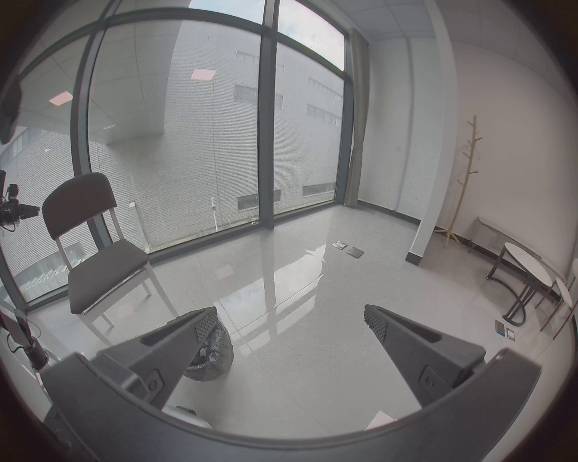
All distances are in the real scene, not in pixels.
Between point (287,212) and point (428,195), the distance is 2.00 m.
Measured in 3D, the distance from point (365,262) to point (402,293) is 0.39 m.
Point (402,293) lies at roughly 0.88 m from the camera.
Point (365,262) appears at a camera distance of 1.20 m.
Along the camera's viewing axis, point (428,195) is 1.69 m out.
